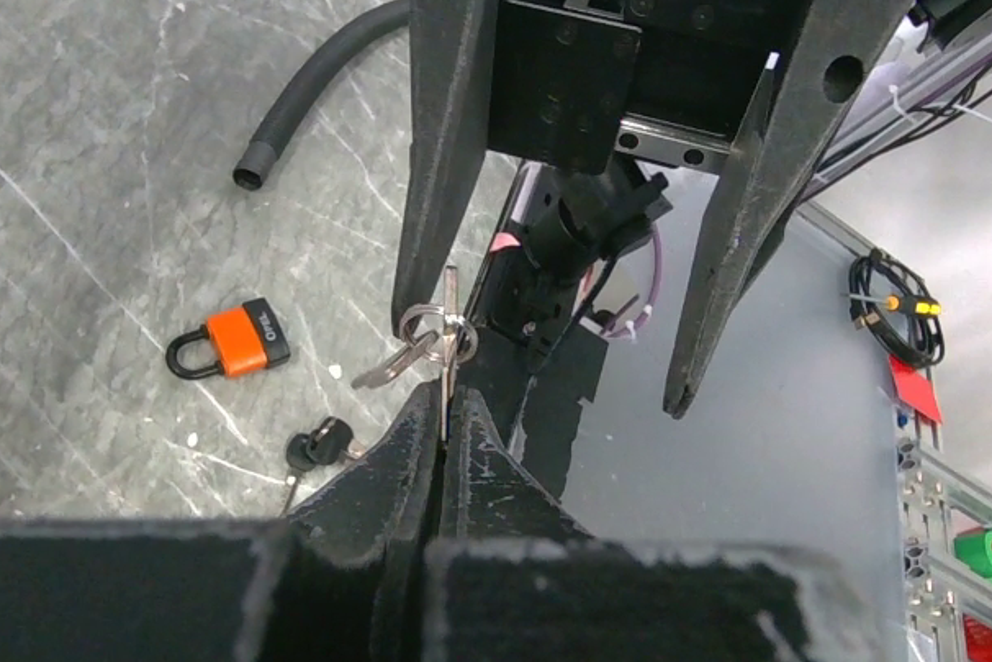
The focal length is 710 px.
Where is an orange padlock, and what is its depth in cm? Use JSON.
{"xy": [244, 331], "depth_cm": 45.9}
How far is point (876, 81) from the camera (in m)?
0.71
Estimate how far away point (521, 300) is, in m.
0.59
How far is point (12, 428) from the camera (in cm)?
39.4
